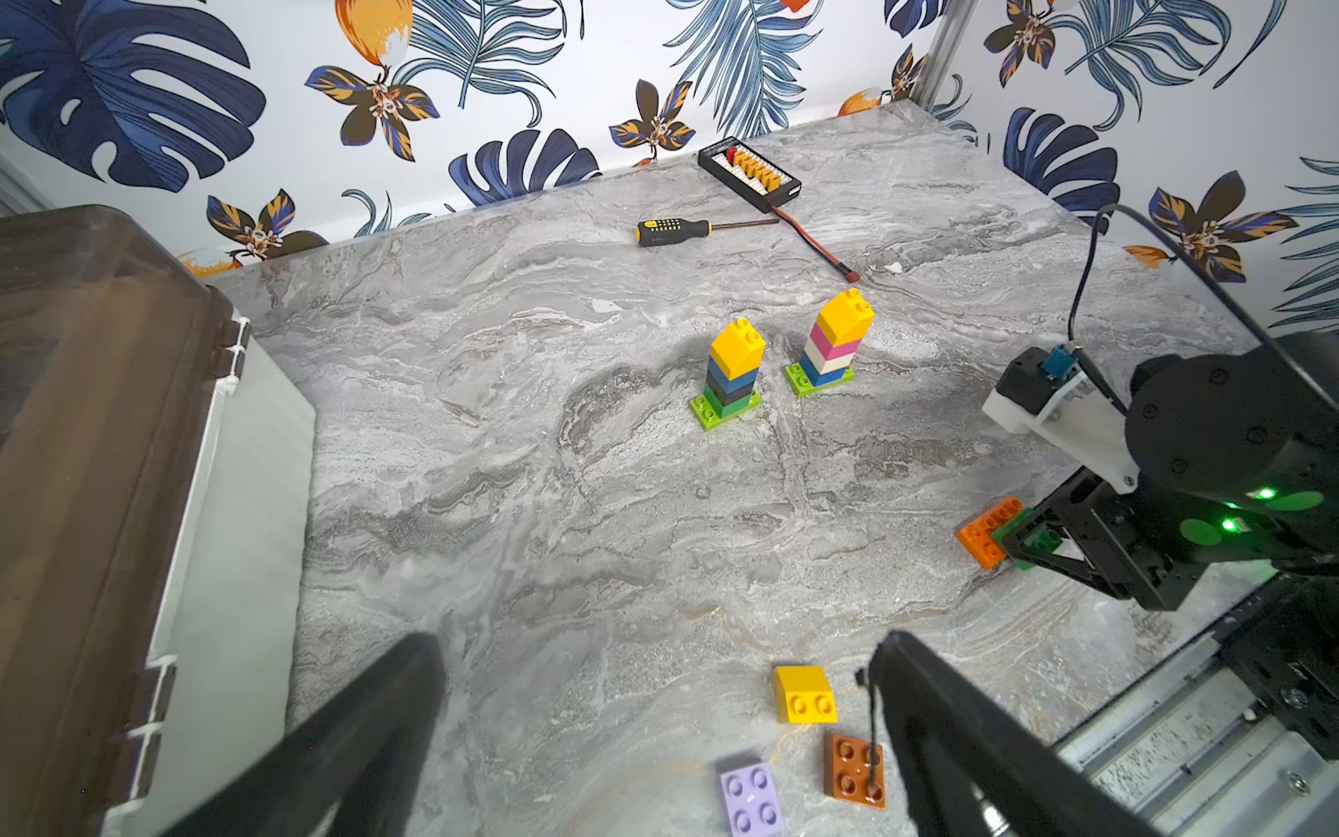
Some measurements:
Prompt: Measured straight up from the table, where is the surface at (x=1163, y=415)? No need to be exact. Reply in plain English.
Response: The surface at (x=1163, y=415) is 205 millimeters above the table.

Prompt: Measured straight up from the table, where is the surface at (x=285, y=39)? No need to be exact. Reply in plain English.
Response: Measured up from the table, the surface at (x=285, y=39) is at 187 millimeters.

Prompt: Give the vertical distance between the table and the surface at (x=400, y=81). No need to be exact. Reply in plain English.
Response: Relative to the table, the height of the surface at (x=400, y=81) is 137 millimeters.

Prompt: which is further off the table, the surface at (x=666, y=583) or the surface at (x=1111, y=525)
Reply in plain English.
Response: Of the surface at (x=666, y=583) and the surface at (x=1111, y=525), the surface at (x=1111, y=525) is higher.

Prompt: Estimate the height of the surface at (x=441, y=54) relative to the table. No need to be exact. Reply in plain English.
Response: Relative to the table, the height of the surface at (x=441, y=54) is 154 millimeters.

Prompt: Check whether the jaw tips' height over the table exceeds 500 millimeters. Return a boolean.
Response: false

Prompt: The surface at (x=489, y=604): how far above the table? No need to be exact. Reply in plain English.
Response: Relative to the table, the height of the surface at (x=489, y=604) is 0 millimeters.

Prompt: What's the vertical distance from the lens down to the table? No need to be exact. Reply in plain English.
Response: The lens's height over the table is 383 millimeters.

